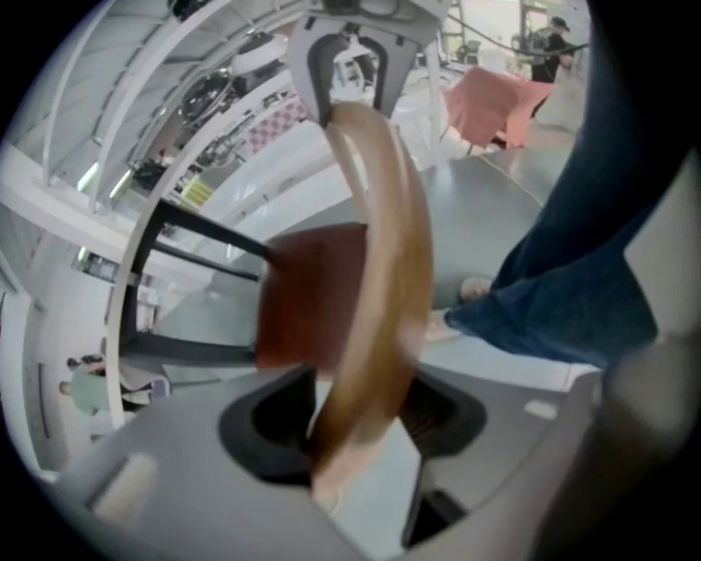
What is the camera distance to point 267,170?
790 millimetres

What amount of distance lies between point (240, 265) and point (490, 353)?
1.652 meters

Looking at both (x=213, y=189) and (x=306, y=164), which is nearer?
(x=306, y=164)

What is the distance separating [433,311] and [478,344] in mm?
246

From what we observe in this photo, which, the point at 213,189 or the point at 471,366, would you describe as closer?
the point at 471,366

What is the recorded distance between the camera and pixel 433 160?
0.866 meters

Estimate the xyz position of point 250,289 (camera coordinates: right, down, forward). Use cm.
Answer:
(-68.6, 6.2, 101.9)

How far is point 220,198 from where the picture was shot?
0.968m

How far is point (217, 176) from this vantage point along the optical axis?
47.79 inches

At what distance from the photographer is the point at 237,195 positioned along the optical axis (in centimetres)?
85.1

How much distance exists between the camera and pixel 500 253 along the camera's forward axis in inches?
24.42

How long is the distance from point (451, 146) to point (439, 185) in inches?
28.51

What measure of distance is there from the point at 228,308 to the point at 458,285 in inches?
57.74

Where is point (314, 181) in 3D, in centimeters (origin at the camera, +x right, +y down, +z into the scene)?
(-31.8, -88.6, 131.2)

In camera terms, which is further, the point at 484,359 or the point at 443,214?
the point at 443,214

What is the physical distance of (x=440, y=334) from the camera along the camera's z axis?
2.040ft

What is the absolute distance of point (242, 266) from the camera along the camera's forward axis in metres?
1.151

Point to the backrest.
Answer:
(377, 253)
